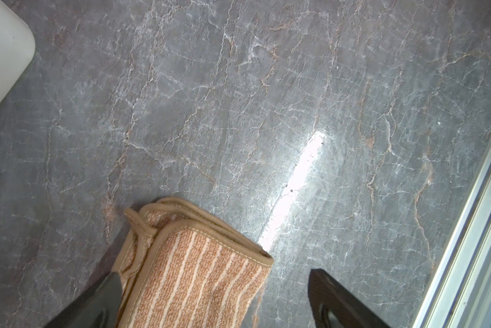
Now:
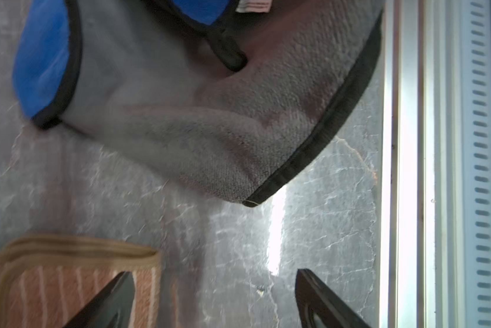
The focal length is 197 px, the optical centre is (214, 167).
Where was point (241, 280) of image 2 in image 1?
hidden
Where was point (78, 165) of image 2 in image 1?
[229, 159]
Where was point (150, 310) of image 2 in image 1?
[253, 297]
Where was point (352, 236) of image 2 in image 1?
[400, 303]
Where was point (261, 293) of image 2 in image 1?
hidden
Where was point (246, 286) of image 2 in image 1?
hidden
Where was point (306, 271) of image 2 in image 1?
on the gripper
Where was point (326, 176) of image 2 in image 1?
[400, 249]
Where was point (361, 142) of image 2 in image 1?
[434, 235]
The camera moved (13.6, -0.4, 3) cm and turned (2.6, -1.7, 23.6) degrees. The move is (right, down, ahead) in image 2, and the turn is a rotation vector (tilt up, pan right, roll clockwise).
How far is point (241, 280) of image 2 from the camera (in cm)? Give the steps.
Same point in image 1: hidden, so can't triangulate
Depth by eye ~ 17.4 cm
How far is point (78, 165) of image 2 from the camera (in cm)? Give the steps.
Same point in image 1: (229, 159)
Lens distortion: small
Without the rotation = (229, 159) rotated by (-2.6, 1.7, -23.6) degrees = (232, 161)
Disparity in x = 232 - 78 = 154 px
Pixels from centre = 232 - 214 = 18 px
Depth = (focal length * move right - pixels from centre * move ahead) / disparity = (197 * 13.6 - 18 * 3) / 154 = (2679.2 - 54) / 154 = 2625.2 / 154 = 17.0 cm
